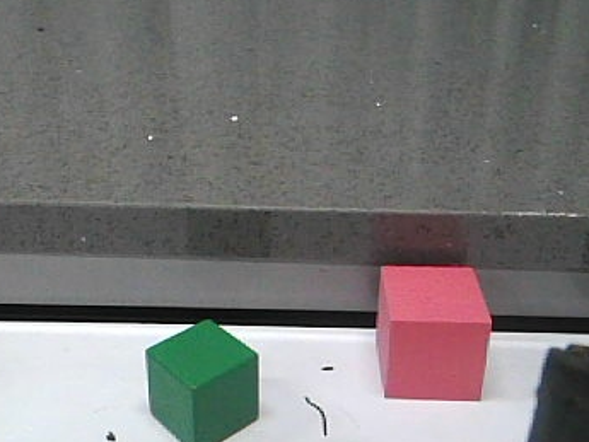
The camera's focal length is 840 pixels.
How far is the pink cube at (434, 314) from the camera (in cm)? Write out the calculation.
Real span ≈ 8.2 cm
Edges: (434, 267), (434, 398)
Span in pixels = 398 - 267 = 131 px
Depth = focal length × real span / span in pixels = 840 × 8.2 / 131 = 52.6 cm
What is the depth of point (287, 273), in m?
0.57
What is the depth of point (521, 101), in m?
0.71
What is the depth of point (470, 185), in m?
0.57
